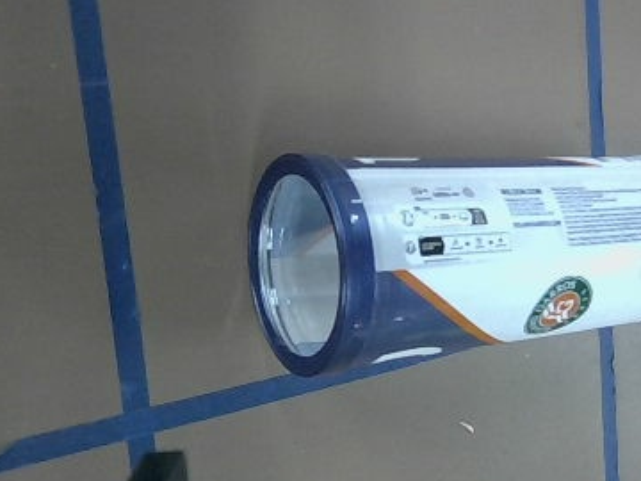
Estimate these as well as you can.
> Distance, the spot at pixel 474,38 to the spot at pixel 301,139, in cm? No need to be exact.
~10 cm
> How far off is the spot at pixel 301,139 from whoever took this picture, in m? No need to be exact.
It's 0.33 m away.
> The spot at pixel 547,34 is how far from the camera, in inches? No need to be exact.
That's 15 in.
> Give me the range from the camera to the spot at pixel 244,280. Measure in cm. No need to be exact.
That's 33 cm.
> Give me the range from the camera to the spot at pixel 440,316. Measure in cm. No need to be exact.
The camera is 28 cm from the spot at pixel 440,316.
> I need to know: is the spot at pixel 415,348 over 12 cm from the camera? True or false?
true
